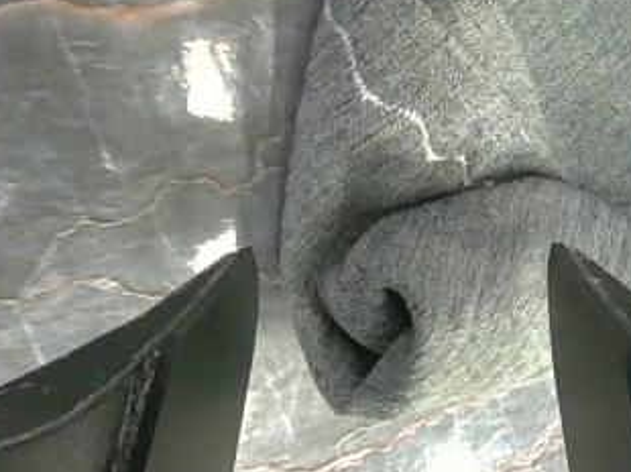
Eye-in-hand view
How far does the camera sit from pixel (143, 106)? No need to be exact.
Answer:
about 17 cm
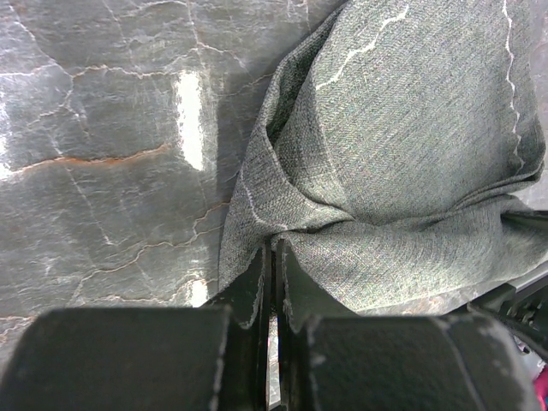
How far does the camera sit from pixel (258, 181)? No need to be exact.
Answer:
about 14 cm
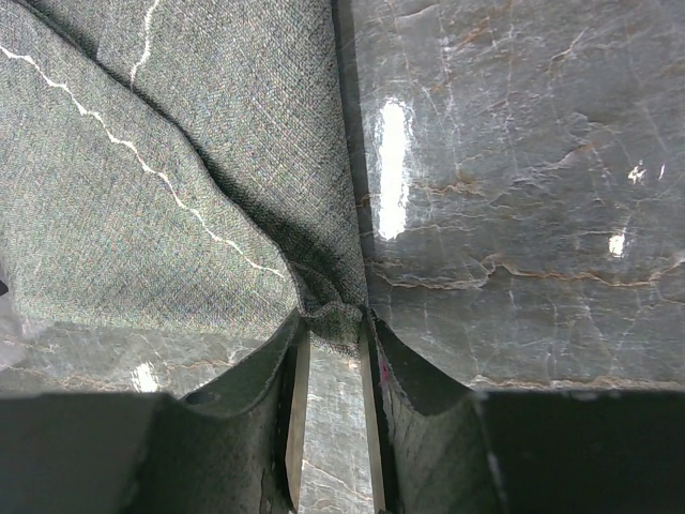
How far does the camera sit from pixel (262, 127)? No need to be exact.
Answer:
about 14 cm
